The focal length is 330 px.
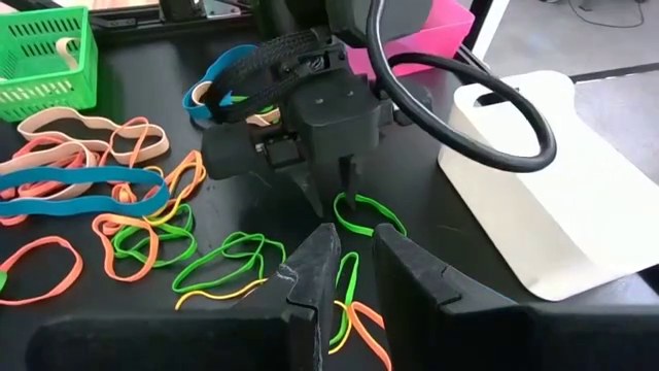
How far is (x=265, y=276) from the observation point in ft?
0.903

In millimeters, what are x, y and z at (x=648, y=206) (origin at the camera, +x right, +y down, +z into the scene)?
(266, 20, 275)

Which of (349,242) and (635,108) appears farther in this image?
(635,108)

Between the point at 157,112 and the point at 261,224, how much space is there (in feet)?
0.663

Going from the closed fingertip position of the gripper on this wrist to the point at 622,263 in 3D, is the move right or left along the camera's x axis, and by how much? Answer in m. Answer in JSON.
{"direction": "right", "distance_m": 0.176}

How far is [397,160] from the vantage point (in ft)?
1.191

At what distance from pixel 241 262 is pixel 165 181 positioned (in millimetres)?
105

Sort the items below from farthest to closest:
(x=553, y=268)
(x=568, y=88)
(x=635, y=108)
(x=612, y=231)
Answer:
(x=635, y=108), (x=568, y=88), (x=612, y=231), (x=553, y=268)

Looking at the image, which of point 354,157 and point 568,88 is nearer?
point 354,157

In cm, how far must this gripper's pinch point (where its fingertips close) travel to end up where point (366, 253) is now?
19.1

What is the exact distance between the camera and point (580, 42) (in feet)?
7.253

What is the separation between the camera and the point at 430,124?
0.161 meters

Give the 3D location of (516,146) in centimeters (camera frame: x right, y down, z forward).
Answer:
(21.4, -4.1, 37.7)

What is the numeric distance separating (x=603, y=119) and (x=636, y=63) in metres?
0.713

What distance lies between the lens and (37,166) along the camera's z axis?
31.7cm

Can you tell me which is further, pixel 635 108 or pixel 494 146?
pixel 635 108

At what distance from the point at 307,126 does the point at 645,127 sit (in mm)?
2267

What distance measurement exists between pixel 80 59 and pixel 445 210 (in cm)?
41.7

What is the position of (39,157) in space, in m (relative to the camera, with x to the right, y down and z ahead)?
(-0.276, -0.024, 0.318)

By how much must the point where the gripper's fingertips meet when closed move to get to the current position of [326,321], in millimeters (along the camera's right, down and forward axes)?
(-11, 15, -29)

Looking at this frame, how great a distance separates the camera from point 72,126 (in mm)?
370

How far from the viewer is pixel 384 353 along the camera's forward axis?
240 millimetres

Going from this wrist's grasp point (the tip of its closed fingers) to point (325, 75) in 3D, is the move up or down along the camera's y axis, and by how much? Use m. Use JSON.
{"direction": "up", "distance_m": 0.091}

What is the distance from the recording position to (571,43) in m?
2.197

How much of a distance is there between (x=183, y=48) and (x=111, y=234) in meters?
0.301

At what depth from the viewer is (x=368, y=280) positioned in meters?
0.278

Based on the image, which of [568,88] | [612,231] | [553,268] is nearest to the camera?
[553,268]
